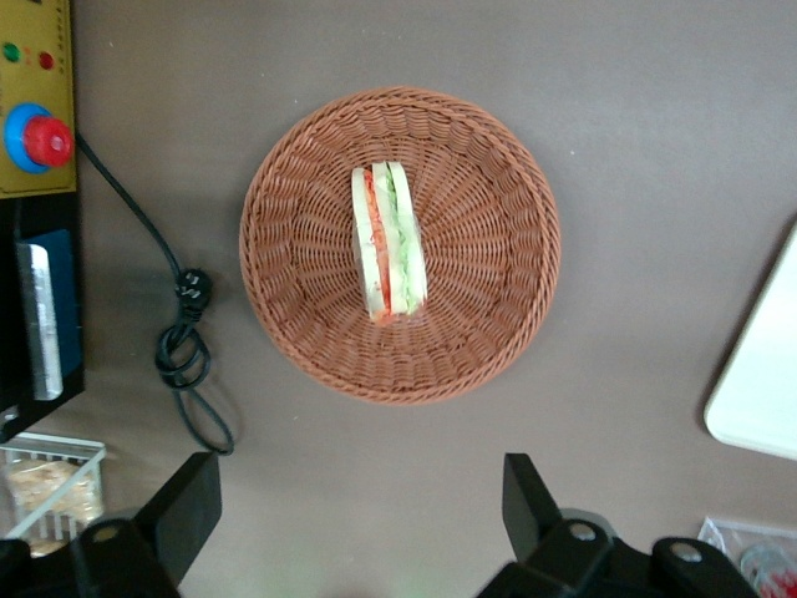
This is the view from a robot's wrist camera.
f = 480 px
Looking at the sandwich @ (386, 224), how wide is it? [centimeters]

I'd say 5.1 cm.

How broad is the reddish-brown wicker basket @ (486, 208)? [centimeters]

Looks like 28.9 cm.

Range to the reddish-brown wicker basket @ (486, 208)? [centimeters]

Approximately 46.1 cm.

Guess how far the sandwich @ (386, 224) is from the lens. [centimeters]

Somewhere near 40.4 cm.

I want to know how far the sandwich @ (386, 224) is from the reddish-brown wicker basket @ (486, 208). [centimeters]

11.2 cm or so.

